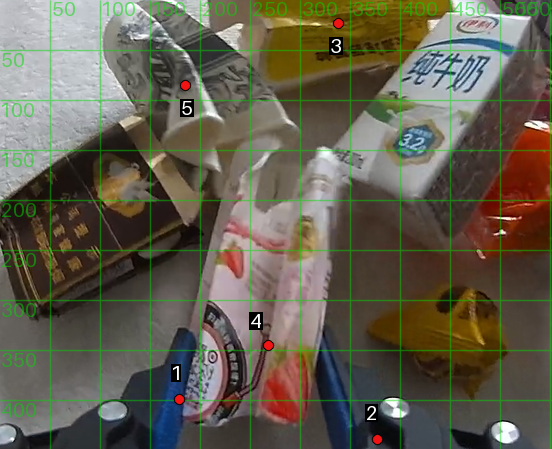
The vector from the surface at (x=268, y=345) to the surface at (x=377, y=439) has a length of 0.039m.
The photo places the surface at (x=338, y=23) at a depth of 0.162m.
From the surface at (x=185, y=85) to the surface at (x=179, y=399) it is 0.107m.
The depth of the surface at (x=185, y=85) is 0.131m.
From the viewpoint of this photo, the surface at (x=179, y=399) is 0.086m away.
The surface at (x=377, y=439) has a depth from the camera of 0.070m.
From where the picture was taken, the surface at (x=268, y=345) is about 0.097m away.
